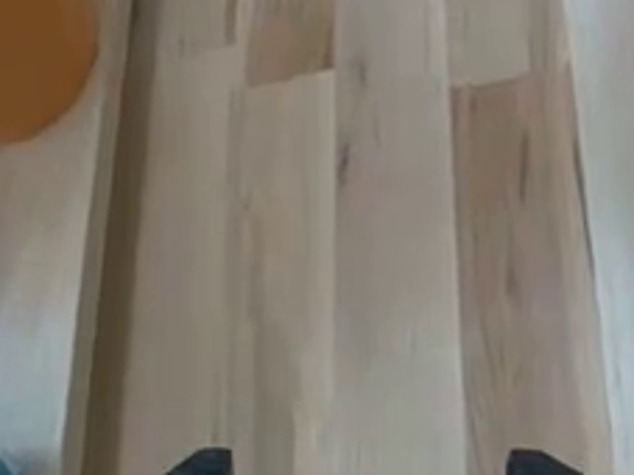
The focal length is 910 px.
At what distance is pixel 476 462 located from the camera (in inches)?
10.89

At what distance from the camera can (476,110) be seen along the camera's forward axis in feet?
1.101

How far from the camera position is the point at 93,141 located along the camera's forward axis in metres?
0.324

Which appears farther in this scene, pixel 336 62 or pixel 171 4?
pixel 171 4

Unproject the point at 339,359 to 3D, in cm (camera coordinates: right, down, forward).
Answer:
(0.7, 4.2, 30.7)

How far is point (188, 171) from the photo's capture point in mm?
363

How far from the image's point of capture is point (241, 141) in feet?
1.187

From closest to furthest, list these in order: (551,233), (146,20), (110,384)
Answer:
(551,233) < (110,384) < (146,20)

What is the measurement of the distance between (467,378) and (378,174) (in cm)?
8.6

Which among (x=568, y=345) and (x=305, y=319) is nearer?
(x=568, y=345)

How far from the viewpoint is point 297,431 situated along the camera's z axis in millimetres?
299

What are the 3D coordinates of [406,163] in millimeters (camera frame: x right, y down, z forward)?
(32, -26, 334)

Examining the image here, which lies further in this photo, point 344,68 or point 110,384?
point 344,68

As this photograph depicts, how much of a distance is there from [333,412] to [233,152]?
0.384 feet

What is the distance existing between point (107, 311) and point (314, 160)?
9.7cm

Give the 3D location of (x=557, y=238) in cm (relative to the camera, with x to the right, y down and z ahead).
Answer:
(7.9, 0.1, 30.3)

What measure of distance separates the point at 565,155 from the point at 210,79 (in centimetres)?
14.9

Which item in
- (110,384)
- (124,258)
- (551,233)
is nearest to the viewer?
(551,233)

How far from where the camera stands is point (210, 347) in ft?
1.063

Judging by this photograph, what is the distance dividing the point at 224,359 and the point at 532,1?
6.90 inches

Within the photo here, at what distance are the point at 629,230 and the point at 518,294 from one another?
4.1cm

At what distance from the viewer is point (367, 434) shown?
0.956 feet

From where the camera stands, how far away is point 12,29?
29.2cm
